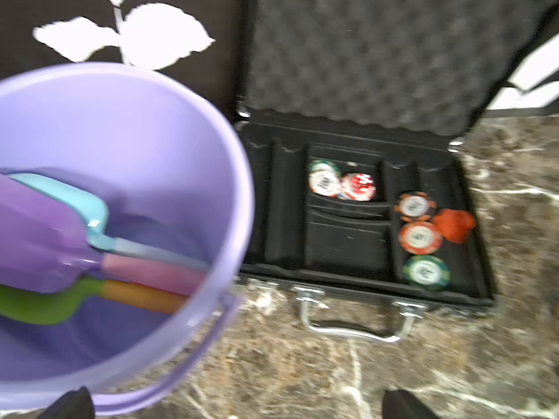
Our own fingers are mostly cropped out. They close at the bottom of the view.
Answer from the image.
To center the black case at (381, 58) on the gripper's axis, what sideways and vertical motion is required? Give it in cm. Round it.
right 17 centimetres; up 10 centimetres
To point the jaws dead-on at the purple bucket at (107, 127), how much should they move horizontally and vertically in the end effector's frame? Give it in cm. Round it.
left 11 centimetres; up 5 centimetres
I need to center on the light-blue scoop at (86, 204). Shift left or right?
left
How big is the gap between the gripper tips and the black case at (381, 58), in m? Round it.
0.38 metres
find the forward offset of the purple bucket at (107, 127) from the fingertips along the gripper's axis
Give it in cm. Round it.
20 centimetres
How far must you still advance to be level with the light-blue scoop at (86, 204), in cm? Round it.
17 centimetres
